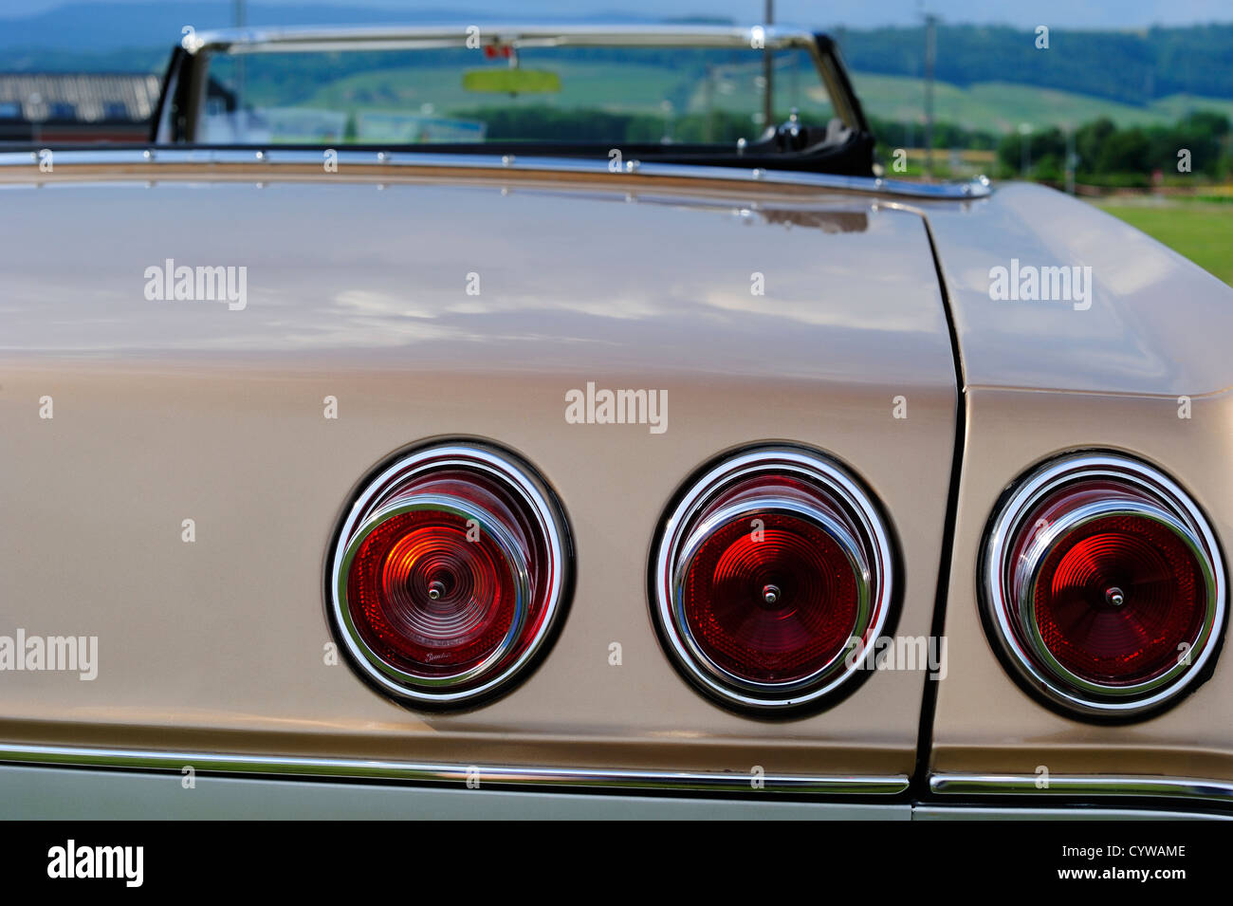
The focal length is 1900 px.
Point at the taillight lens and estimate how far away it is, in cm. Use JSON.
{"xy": [449, 573], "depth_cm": 108.7}
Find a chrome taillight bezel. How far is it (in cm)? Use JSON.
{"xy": [395, 503], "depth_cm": 107.0}
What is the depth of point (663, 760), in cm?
110.5
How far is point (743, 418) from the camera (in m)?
1.082
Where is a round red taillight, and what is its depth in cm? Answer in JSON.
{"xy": [771, 579], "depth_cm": 108.4}
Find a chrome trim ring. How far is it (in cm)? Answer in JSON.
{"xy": [698, 530], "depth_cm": 107.5}
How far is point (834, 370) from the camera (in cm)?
109.3
